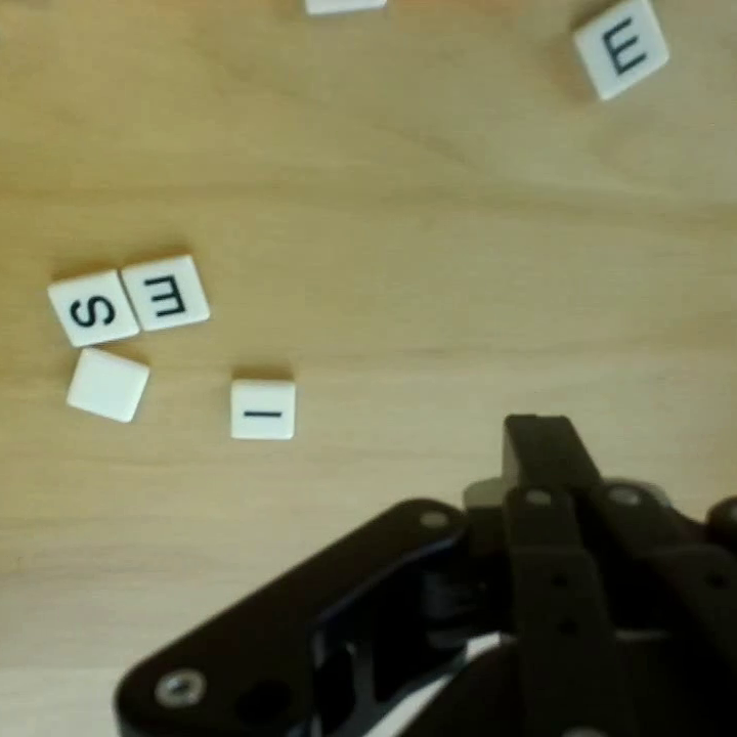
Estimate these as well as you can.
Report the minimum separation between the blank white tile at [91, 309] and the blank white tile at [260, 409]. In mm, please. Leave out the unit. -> 31
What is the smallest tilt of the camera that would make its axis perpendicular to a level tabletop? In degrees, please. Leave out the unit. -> 31
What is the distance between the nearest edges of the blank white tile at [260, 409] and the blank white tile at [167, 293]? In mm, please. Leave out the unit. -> 23
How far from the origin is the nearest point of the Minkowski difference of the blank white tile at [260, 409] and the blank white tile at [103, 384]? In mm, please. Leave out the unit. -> 24
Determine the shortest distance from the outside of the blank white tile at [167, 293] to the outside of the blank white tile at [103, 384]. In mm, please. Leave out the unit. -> 12
